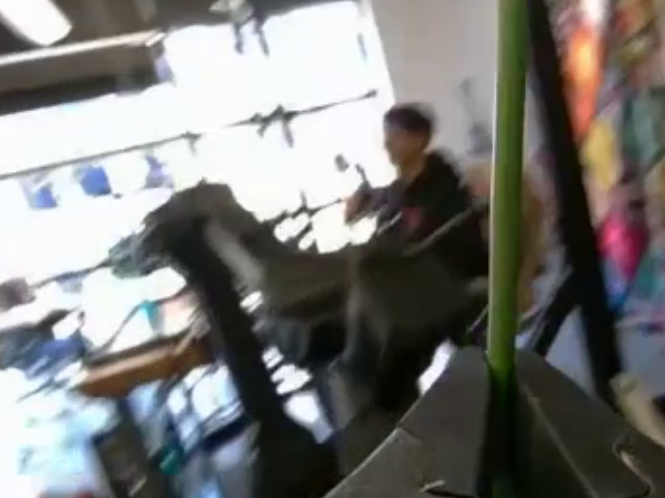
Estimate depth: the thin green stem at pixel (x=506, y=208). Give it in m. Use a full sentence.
The distance between the lens and the thin green stem at pixel (x=506, y=208) is 0.1 metres.
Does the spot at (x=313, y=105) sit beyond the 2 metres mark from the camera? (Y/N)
Y.
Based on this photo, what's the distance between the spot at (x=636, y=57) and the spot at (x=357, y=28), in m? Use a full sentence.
The direct distance between the spot at (x=636, y=57) and the spot at (x=357, y=28) works out to 2.4 metres.
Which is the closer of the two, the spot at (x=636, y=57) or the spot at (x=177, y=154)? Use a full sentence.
Of the spot at (x=177, y=154) and the spot at (x=636, y=57), the one nearer the lens is the spot at (x=636, y=57).
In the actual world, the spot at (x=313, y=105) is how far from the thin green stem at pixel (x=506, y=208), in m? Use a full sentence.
Measured point to point, the spot at (x=313, y=105) and the thin green stem at pixel (x=506, y=208) are 4.5 metres apart.
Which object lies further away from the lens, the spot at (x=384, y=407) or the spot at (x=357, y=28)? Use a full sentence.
Measured from the camera, the farther of the spot at (x=384, y=407) and the spot at (x=357, y=28) is the spot at (x=357, y=28).
